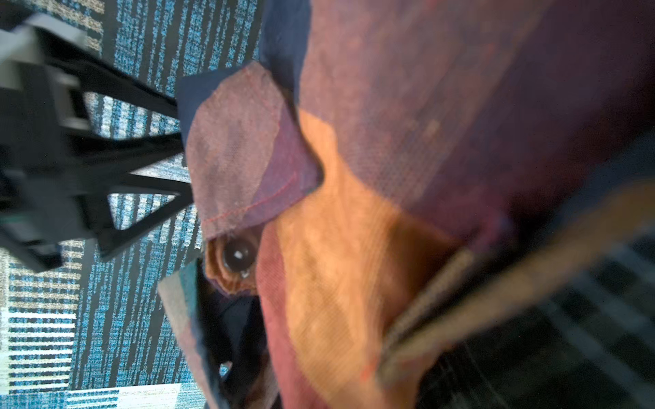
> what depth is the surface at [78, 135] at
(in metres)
0.096 metres.
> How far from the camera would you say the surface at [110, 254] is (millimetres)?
164 millimetres.
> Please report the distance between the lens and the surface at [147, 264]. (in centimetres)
30.8 centimetres.
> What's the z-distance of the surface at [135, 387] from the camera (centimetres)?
37.3 centimetres.
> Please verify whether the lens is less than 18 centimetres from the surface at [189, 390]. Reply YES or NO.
NO.
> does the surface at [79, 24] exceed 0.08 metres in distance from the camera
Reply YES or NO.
YES.
